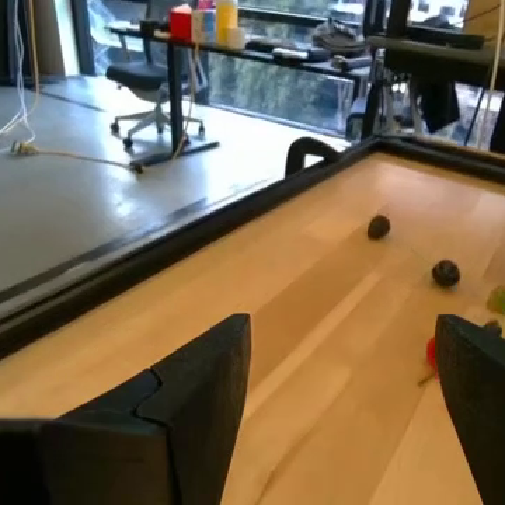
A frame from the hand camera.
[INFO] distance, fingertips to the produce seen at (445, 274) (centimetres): 32.5
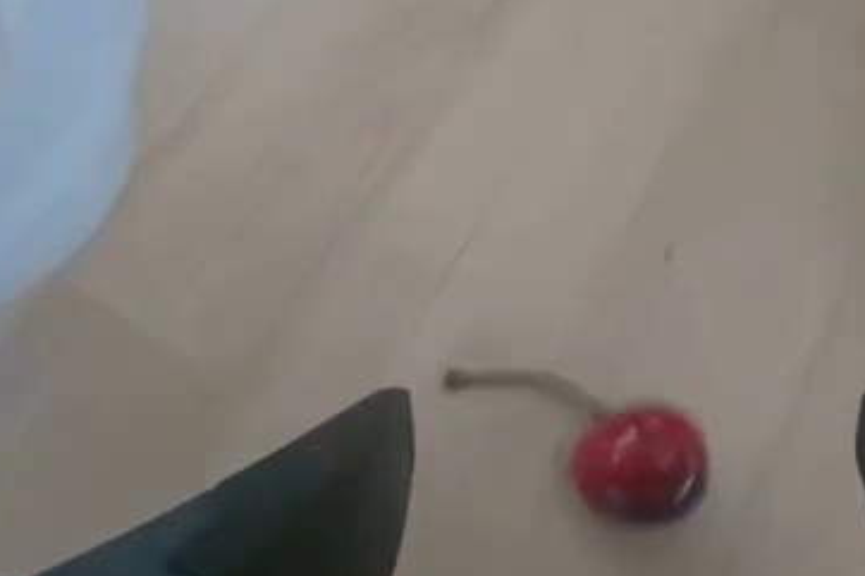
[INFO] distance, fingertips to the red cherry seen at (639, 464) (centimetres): 3.5
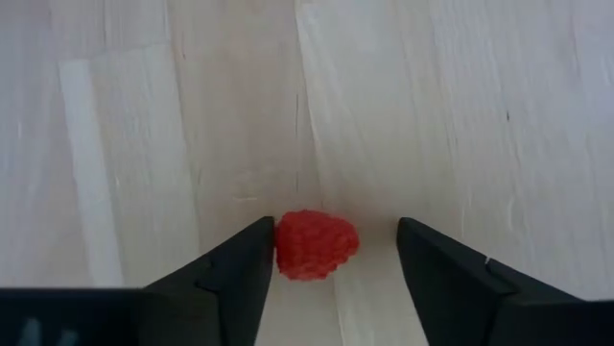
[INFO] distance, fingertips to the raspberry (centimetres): 1.6
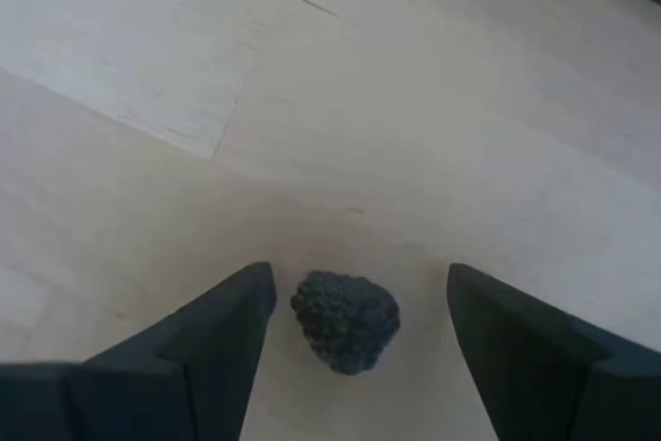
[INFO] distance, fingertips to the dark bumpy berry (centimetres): 1.2
